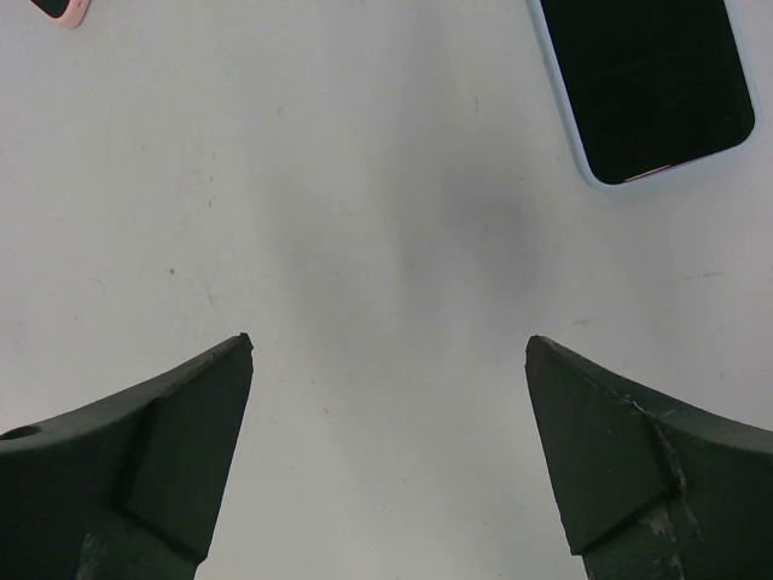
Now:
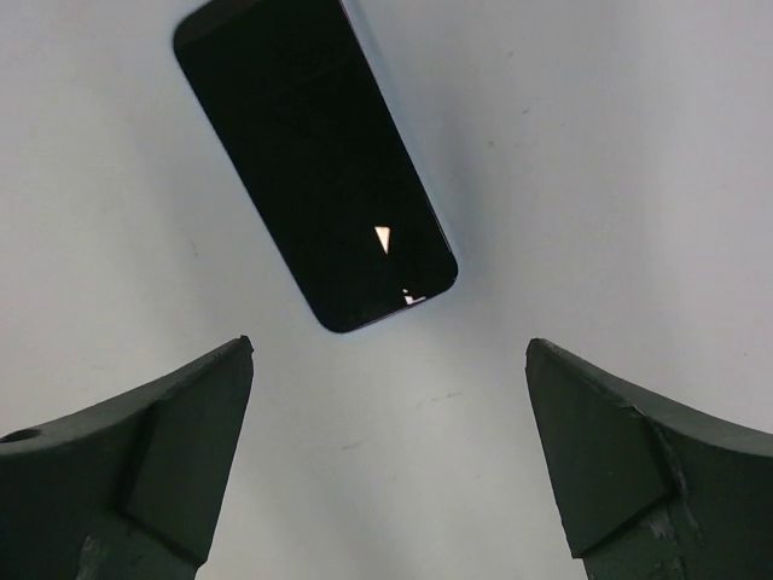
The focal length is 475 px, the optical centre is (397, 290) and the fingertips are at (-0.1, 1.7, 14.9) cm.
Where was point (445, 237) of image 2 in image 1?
[748, 91]
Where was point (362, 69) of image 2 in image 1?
out of view
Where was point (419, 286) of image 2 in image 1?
[704, 145]
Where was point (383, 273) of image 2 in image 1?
[669, 128]
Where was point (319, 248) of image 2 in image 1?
[606, 100]
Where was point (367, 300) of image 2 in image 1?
[644, 153]
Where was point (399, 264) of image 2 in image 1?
[689, 120]
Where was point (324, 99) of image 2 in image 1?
out of view
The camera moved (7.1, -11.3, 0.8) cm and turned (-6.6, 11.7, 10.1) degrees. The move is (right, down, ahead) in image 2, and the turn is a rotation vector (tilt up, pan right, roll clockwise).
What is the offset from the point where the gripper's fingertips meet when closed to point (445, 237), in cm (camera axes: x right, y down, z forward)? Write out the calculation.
Same point in image 1: (748, 91)
Lens distortion: small
With the camera's turn undone = (748, 91) rotated by (6.6, -11.7, -10.1) degrees = (591, 2)
Shift in y = 2 - 237 = -235 px
Pixels from centre = 2 - 290 = -288 px
Depth = (focal length * move down - pixels from centre * move ahead) / shift = (475 * (-11.3) - (-288) * 0.8) / (-235) = (-5367.5 - (-230.4)) / (-235) = -5137.1 / (-235) = 21.9 cm
Right of the camera = (x - centre x) * depth / focal length = (445 - 397) * 21.9 / 475 = 2.2 cm
Down from the camera = (y - centre y) * depth / focal length = (237 - 290) * 21.9 / 475 = -2.4 cm
Offset = (right, down, depth) - fingertips = (2.2, -2.4, 21.9) - (-0.1, 1.7, 14.9) = (2.3, -4.1, 7.0) cm
Would the fingertips close on that exact spot? no
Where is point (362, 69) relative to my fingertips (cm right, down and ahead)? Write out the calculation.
Same point in image 1: out of view, so can't triangulate
Depth ≈ 20.1 cm
Right of the camera = (x - centre x) * depth / focal length = (362 - 397) * 20.1 / 475 = -1.5 cm
Down from the camera = (y - centre y) * depth / focal length = (69 - 290) * 20.1 / 475 = -9.4 cm
Offset = (right, down, depth) - fingertips = (-1.5, -9.4, 20.1) - (-0.1, 1.7, 14.9) = (-1.4, -11.1, 5.2) cm
Would the fingertips close on that exact spot? no
